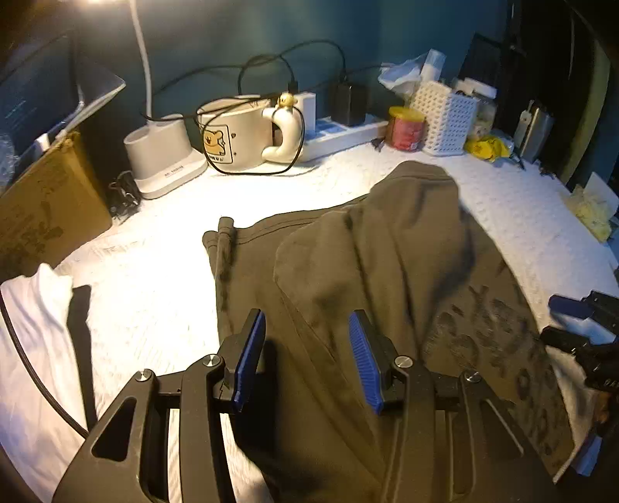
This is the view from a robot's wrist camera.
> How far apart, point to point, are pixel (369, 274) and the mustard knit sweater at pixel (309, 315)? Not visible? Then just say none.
none
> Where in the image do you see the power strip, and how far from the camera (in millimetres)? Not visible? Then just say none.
(340, 134), 301 millimetres
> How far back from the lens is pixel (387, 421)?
99 millimetres
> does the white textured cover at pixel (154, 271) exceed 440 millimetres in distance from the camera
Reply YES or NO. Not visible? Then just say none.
NO
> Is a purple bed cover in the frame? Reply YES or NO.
NO
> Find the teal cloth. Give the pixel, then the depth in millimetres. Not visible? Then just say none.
none
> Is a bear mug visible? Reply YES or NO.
YES
